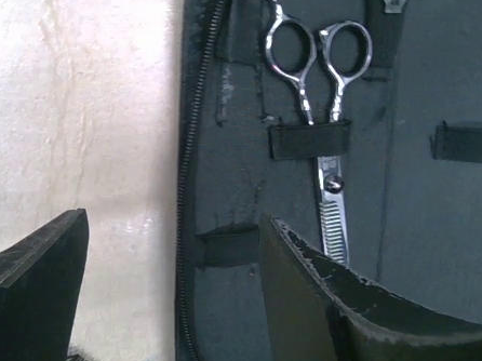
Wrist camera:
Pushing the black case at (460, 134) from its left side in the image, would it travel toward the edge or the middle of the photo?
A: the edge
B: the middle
A
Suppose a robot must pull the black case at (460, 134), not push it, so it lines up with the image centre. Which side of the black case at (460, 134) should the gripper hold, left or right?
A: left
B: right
A
